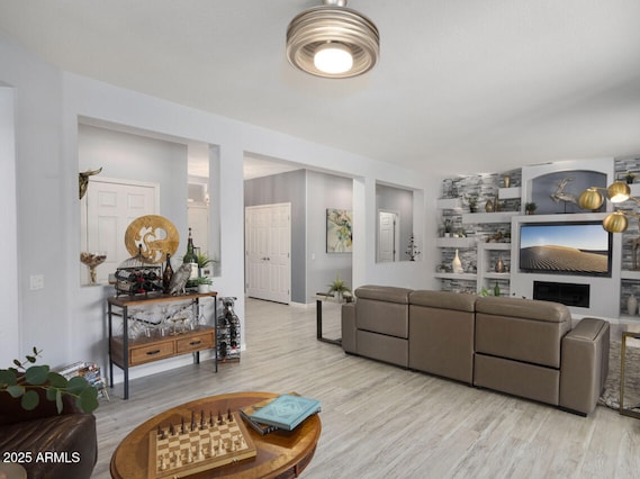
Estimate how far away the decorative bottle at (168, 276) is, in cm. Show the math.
Endpoints: (170, 254), (163, 293)
True size ~ 37.1 cm
Size in pixels = sqrt((170 - 163)**2 + (293 - 254)**2) = 40 px
Focal length ~ 380 px
Distance from the camera = focal length * true size / size in pixels = 380 * 37.1 / 40 = 352.4 cm
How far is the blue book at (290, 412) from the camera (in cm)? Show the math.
Endpoints: (250, 419), (321, 404)
True size ~ 31.8 cm
Size in pixels = sqrt((321 - 250)**2 + (419 - 404)**2) = 73 px
Distance from the camera = focal length * true size / size in pixels = 380 * 31.8 / 73 = 165.5 cm
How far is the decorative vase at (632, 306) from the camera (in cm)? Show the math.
Endpoints: (632, 294), (632, 315)
True size ~ 33.9 cm
Size in pixels = 315 - 294 = 21 px
Distance from the camera = focal length * true size / size in pixels = 380 * 33.9 / 21 = 613.4 cm
